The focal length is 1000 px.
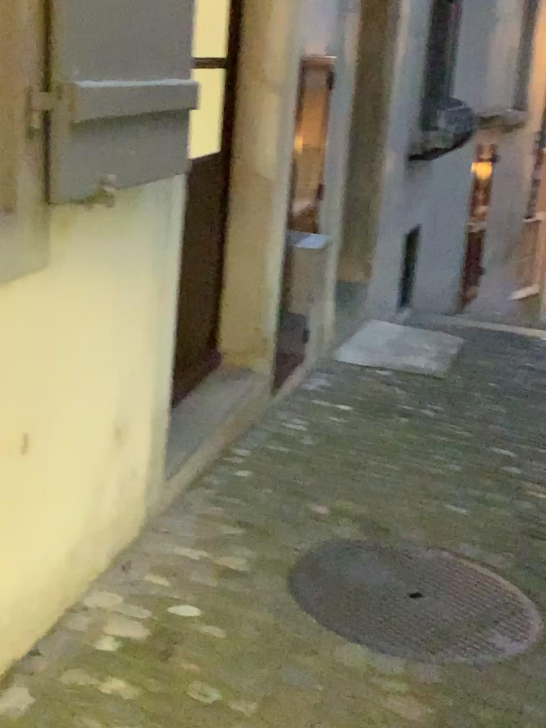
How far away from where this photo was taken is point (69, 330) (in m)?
2.29

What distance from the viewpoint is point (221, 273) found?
13.7 ft

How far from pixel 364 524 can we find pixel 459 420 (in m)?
1.44

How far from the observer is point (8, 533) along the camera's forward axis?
2190 mm

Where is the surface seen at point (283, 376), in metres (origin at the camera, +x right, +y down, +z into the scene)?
(0.05, 0.06, 4.33)

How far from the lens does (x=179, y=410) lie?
382 centimetres

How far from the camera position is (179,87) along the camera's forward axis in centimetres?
217

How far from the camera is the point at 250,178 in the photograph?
402 centimetres

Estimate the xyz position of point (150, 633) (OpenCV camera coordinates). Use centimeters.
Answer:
(-29, 64, 248)

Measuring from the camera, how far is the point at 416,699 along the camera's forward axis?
7.66ft

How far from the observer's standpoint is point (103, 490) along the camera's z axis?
2.60 metres

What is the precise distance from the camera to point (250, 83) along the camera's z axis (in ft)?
12.9

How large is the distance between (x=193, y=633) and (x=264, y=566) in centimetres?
47

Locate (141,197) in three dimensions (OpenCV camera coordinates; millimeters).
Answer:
(-352, -447, 2678)
